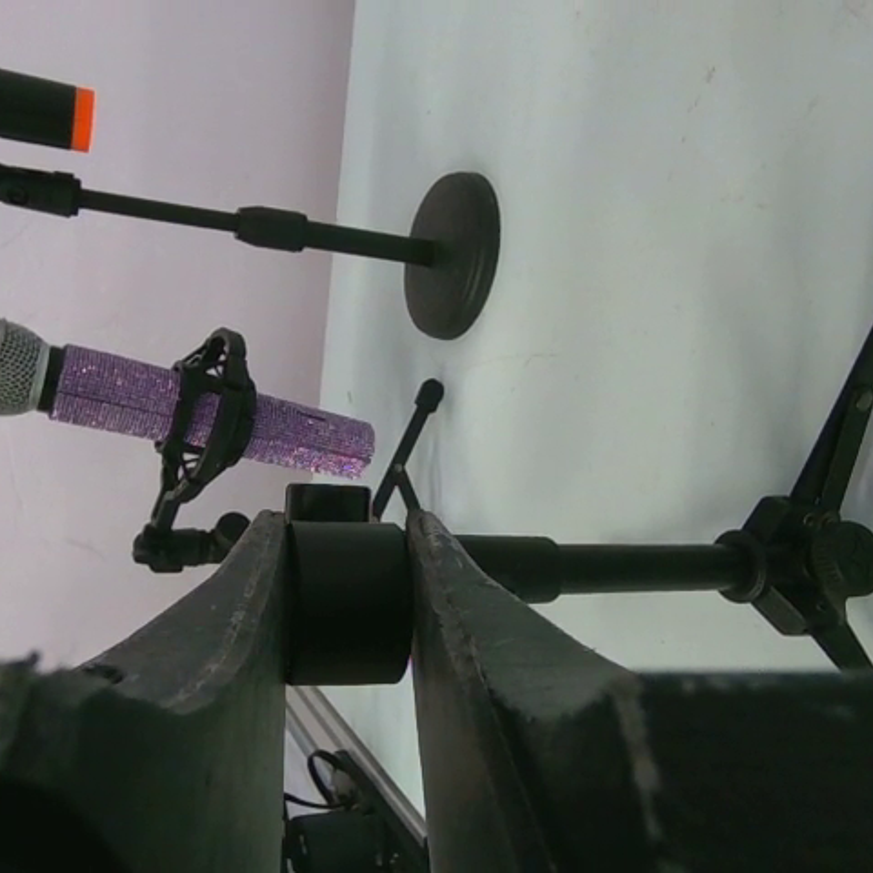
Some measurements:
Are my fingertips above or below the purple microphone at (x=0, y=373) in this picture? below
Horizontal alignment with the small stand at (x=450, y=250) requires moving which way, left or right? right
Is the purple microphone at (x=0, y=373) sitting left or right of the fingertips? left
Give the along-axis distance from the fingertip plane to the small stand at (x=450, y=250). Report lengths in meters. 0.33 meters
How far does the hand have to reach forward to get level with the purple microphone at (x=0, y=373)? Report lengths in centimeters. 18 centimeters
